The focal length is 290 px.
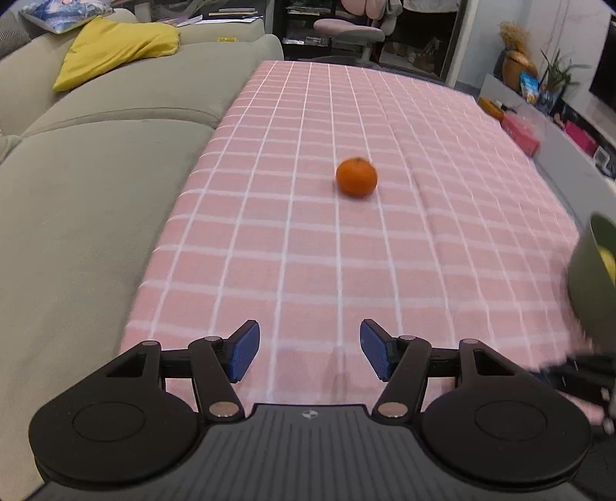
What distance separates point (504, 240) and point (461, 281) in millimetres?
111

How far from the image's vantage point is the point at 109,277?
218 millimetres

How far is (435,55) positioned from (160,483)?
3582 millimetres

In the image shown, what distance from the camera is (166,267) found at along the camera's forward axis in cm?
22.6

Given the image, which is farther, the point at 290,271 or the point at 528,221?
the point at 528,221

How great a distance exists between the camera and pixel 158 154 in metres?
0.347

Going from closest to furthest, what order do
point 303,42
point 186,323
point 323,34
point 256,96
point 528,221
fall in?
point 186,323 → point 528,221 → point 256,96 → point 323,34 → point 303,42

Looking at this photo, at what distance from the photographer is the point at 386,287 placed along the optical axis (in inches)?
9.21

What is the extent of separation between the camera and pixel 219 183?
0.979 ft

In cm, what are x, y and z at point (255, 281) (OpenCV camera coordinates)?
(-4.5, 1.8, 22.8)

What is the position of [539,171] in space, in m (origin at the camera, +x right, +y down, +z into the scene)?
(1.471, -0.560, 1.341)

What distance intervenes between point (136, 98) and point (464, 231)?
2.093 feet

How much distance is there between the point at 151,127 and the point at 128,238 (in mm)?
256

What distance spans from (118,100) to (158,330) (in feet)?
1.814

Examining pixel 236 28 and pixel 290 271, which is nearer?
pixel 290 271

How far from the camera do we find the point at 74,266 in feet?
0.698

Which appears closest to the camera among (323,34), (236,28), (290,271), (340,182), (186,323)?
(186,323)

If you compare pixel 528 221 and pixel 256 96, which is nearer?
pixel 528 221

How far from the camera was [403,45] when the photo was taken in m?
2.723

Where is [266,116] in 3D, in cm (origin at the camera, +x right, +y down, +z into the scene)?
(-7.0, -22.4, 40.9)

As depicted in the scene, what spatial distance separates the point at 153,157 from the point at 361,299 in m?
0.334

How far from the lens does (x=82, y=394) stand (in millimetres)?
52

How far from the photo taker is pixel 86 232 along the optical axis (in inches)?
9.45
